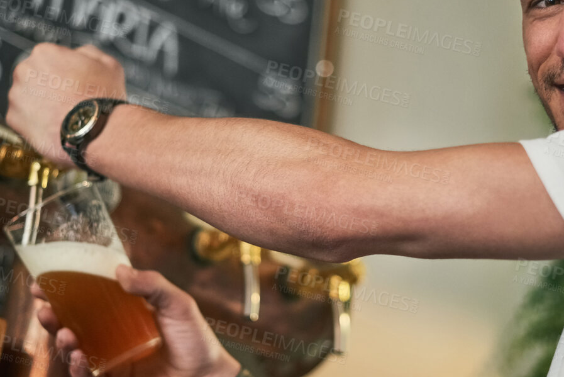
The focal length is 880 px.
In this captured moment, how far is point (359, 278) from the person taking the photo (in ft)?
5.51

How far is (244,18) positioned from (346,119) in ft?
1.34

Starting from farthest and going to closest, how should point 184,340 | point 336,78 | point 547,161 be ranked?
point 336,78
point 184,340
point 547,161

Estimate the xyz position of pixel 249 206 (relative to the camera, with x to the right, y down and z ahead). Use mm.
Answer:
(-33, 19, 891)

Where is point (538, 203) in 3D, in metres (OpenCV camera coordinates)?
(0.24, 0.01, 0.83)

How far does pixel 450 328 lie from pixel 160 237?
114cm

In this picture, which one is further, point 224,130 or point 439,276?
point 439,276

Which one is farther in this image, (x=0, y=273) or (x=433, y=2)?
(x=433, y=2)

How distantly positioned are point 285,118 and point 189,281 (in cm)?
71

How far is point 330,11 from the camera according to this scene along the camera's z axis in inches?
87.2

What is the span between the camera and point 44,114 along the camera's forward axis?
1.10 metres

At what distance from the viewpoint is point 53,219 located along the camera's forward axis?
3.39 feet

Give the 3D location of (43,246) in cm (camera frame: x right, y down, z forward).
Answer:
(-28, 7, 103)

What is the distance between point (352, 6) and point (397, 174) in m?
1.56

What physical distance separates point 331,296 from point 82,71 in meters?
0.68

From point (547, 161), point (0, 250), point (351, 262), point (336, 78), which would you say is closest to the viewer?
point (547, 161)

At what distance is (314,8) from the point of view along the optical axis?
2.18 metres

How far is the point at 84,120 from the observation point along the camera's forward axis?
102 cm

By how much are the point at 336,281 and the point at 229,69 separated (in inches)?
23.4

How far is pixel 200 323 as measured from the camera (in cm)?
122

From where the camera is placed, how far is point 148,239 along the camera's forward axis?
4.55 ft

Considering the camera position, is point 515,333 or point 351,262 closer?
point 351,262

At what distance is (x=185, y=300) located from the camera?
3.86ft
